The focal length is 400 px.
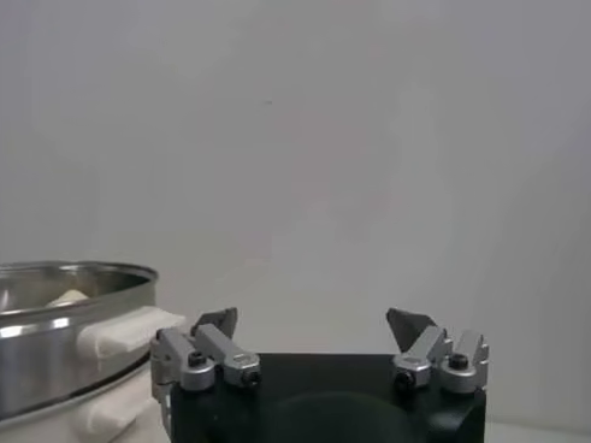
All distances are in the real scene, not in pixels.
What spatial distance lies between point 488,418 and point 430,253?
0.24m

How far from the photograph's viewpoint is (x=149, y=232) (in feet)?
2.31

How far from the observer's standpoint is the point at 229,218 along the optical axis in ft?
2.15

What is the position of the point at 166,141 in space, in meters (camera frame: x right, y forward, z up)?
(-0.225, 0.687, 0.139)

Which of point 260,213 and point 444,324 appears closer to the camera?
point 444,324

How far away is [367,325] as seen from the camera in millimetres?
591

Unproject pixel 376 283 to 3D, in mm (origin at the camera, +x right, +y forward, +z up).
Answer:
(120, 585, -92)

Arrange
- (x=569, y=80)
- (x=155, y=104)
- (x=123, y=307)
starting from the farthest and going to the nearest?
1. (x=155, y=104)
2. (x=569, y=80)
3. (x=123, y=307)

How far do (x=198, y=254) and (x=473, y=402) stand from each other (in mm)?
584

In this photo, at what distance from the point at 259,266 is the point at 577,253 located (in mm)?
445

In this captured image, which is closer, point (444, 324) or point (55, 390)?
point (55, 390)

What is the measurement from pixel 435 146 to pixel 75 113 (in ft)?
2.13

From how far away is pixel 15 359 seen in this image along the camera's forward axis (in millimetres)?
267

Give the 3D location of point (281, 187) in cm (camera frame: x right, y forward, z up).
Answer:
(-2.3, 62.6, 5.4)

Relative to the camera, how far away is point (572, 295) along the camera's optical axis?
51.0 cm

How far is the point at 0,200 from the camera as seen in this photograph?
80.8cm

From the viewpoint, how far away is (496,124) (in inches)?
20.81

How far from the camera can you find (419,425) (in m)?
0.12

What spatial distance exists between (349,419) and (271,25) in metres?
0.63

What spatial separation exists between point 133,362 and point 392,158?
42.2 cm

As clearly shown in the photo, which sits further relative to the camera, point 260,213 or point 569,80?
point 260,213

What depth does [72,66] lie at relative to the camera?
2.431 ft

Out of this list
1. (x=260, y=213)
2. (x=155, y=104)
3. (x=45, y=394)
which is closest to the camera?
(x=45, y=394)
